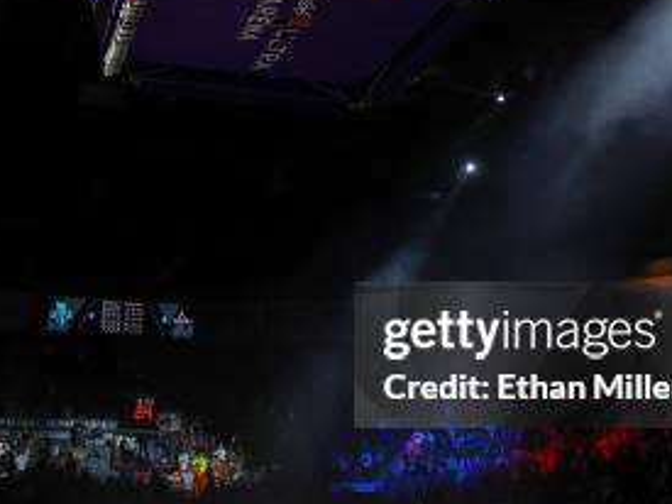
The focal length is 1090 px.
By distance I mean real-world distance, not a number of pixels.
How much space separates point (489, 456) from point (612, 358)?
4037 millimetres

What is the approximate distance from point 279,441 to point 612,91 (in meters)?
15.2

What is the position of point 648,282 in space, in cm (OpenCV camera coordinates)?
(556, 52, 2032)

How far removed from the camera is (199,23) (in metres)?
6.83

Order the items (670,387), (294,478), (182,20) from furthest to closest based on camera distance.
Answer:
(294,478) → (670,387) → (182,20)

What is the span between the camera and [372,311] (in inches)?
998

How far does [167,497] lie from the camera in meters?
24.0

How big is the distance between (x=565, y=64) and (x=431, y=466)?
13.2 metres

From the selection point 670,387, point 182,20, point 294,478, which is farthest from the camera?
point 294,478

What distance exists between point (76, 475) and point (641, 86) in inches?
600

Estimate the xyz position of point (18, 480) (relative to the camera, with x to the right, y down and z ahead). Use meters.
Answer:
(-7.00, 5.04, 23.74)

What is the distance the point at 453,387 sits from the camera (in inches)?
898

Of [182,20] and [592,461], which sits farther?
[592,461]

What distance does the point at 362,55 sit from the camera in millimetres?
7336

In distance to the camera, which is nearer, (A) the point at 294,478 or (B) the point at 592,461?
(B) the point at 592,461

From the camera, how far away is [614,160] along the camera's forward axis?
713 inches

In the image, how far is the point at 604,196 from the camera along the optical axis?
19133 mm

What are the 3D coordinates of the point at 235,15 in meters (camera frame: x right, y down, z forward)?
(-0.62, -1.47, 6.70)

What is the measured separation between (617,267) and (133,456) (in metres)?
12.6

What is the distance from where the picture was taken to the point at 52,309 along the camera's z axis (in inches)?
1023

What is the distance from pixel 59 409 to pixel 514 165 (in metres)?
13.3

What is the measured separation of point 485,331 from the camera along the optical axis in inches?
824
